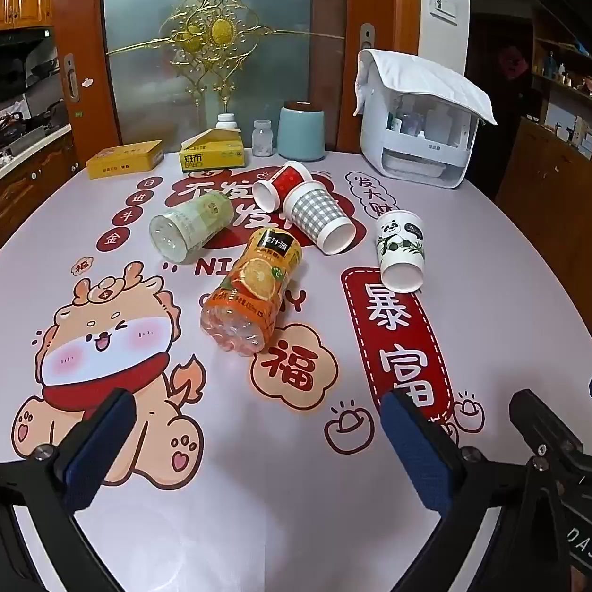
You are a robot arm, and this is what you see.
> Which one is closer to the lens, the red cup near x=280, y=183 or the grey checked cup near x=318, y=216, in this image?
grey checked cup
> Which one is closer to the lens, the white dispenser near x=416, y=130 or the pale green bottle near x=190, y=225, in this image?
pale green bottle
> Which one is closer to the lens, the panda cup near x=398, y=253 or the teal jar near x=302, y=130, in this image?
panda cup
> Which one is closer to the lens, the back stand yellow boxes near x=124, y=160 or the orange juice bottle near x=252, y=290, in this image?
orange juice bottle
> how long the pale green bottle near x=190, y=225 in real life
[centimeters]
11.7
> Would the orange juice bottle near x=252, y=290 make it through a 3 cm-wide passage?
No
